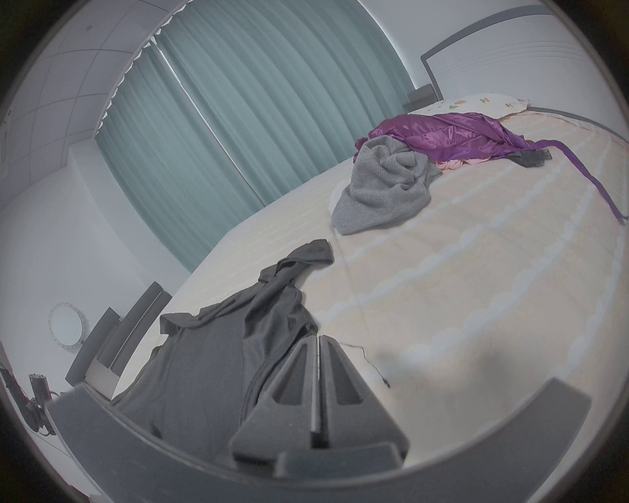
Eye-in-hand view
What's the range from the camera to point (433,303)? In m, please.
around 0.127 m
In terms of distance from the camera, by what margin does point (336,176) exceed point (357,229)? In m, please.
around 0.459 m
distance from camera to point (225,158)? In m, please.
around 1.336 m
